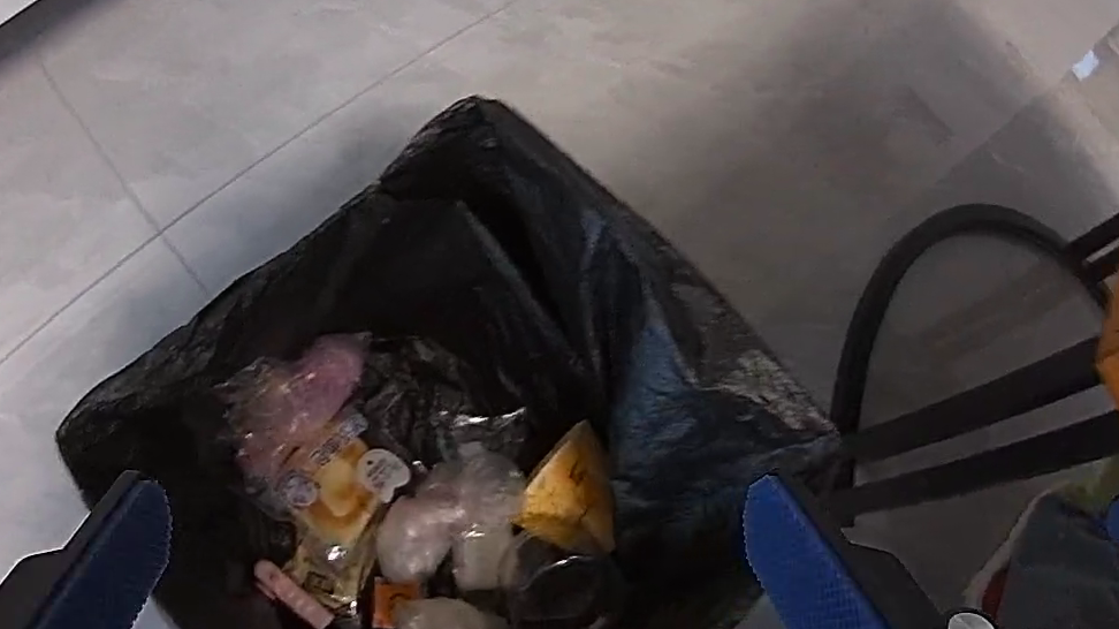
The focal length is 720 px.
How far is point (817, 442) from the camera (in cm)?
36.2
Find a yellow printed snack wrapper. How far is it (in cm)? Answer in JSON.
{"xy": [335, 485], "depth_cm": 48.0}
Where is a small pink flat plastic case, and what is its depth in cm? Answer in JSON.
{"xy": [291, 591], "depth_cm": 45.1}
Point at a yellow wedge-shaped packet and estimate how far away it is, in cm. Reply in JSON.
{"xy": [565, 485], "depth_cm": 49.1}
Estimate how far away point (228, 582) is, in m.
0.419
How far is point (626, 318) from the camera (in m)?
0.407
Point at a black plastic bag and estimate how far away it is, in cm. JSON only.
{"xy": [640, 301], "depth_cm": 39.2}
